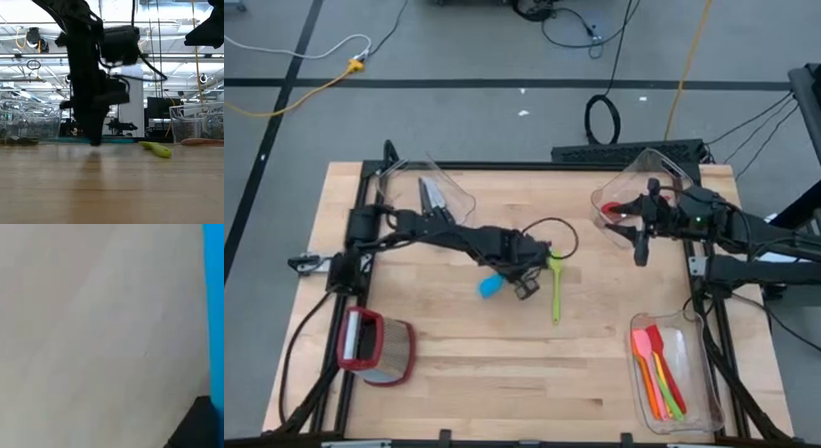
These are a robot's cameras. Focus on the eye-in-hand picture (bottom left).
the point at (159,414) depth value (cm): 11.4
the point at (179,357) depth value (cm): 11.1
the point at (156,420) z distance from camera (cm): 11.4
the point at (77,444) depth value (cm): 12.2
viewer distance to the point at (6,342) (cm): 12.6
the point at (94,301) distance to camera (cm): 11.8
